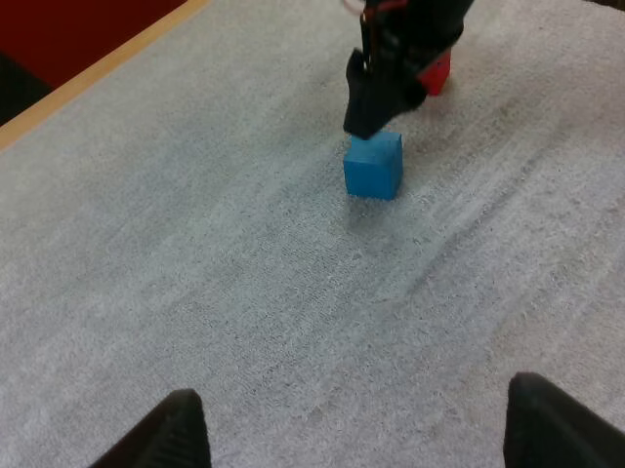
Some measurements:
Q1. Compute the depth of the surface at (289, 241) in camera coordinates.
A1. 0.483 metres

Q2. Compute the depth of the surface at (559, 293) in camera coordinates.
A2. 0.417 metres

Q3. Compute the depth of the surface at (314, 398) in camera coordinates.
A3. 0.395 metres

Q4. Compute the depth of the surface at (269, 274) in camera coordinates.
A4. 0.465 metres

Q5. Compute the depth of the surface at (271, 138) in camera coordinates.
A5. 0.565 metres

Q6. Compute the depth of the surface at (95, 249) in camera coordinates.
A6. 0.509 metres

